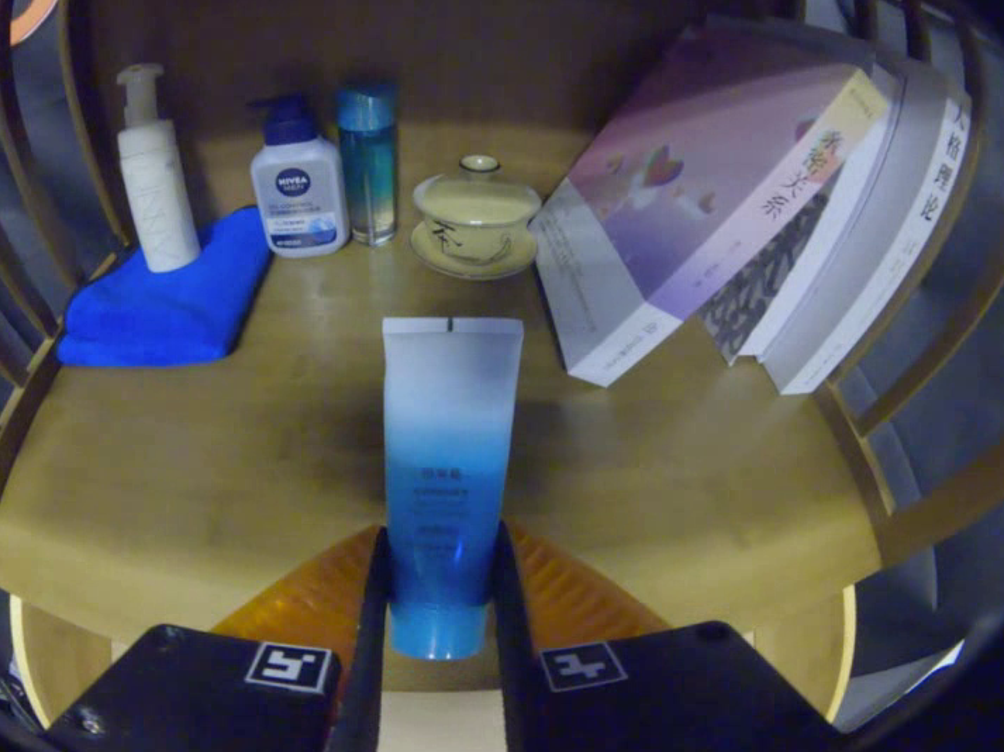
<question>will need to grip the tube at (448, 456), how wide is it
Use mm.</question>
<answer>Around 32mm, I'd say.</answer>
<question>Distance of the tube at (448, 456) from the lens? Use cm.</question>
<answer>Its depth is about 11.6cm.</answer>
